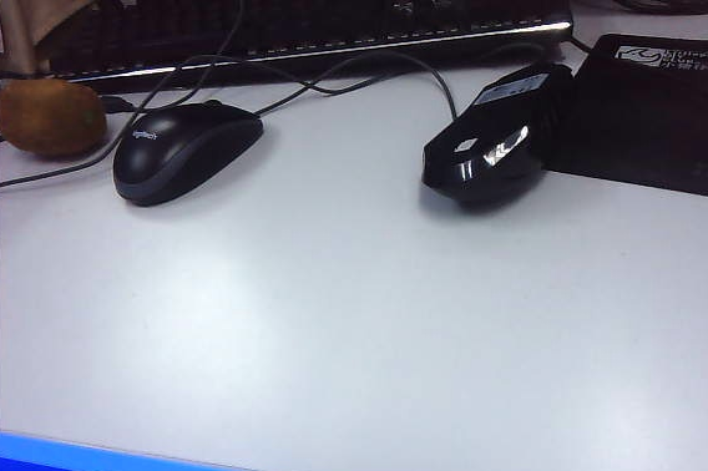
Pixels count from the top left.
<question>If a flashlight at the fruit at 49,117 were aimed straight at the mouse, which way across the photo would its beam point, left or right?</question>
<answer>right</answer>
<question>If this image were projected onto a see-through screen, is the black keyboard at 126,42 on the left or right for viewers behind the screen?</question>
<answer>right</answer>
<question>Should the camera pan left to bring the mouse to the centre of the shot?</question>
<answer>yes</answer>
